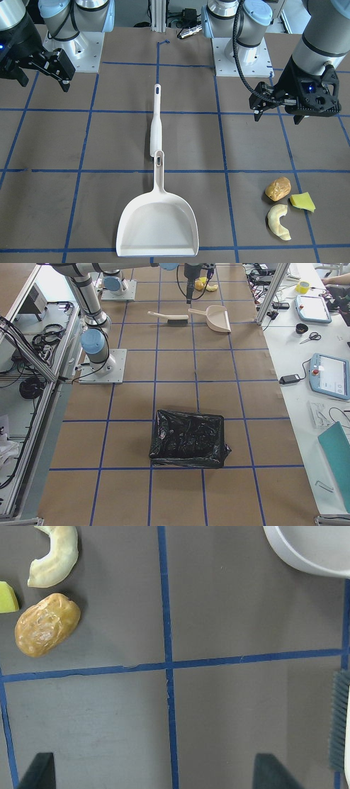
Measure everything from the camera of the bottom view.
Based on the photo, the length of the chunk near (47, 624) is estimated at 9 cm.
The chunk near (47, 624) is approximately 5 cm in width.
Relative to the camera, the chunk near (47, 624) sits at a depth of 40 cm.
